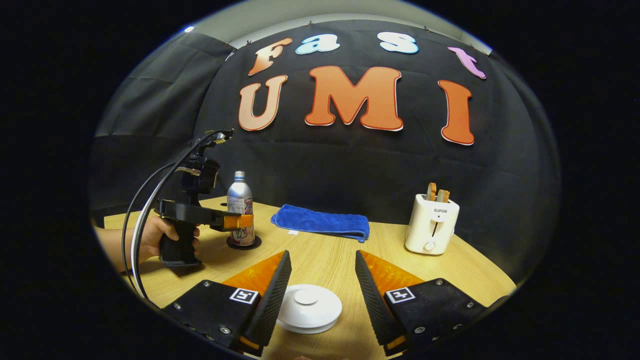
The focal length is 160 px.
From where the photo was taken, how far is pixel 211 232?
38.4cm

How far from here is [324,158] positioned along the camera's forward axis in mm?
605

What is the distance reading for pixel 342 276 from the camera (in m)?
0.275

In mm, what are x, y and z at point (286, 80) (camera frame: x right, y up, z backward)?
(-162, 549, -594)

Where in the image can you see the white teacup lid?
[308,307]

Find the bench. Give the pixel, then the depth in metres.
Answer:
[325,260], 0.337 metres

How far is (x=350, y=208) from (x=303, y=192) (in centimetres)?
20.6

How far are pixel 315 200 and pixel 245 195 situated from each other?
1.183 feet

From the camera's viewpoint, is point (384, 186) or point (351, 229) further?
point (384, 186)

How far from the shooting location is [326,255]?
0.358m

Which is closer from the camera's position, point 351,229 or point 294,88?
point 351,229

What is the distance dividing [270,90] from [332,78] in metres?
0.310

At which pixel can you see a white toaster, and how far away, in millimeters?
(431, 225), 314 millimeters

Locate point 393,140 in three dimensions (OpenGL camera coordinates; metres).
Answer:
(0.256, 0.173, -0.508)

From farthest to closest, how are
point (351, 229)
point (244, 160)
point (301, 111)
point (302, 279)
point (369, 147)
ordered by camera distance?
point (244, 160) → point (301, 111) → point (369, 147) → point (351, 229) → point (302, 279)

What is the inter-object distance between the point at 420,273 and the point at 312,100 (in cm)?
74.1

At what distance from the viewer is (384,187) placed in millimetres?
553

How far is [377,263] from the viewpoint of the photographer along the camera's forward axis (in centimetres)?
11.8

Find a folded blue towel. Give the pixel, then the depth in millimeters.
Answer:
(322,221), 536 millimeters

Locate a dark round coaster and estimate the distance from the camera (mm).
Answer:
(256, 243), 382 mm

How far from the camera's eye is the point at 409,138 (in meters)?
0.485

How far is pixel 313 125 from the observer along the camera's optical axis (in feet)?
1.943
